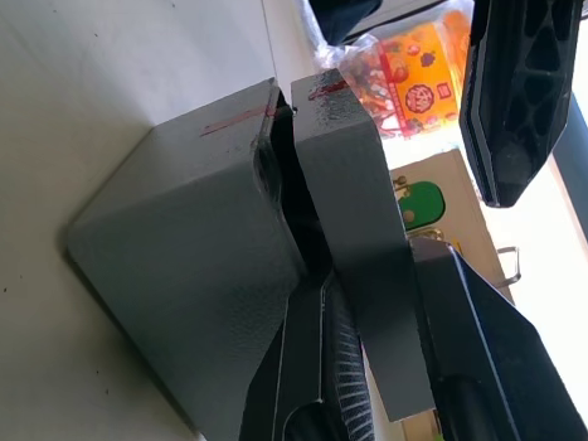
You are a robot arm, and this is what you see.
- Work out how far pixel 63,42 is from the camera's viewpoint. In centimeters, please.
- 12.1 centimeters
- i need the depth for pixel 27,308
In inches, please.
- 3.4 inches
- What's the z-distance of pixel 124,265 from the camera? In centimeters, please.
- 9.3 centimeters
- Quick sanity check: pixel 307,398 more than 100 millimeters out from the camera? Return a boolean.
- False
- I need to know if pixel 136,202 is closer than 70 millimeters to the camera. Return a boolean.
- False
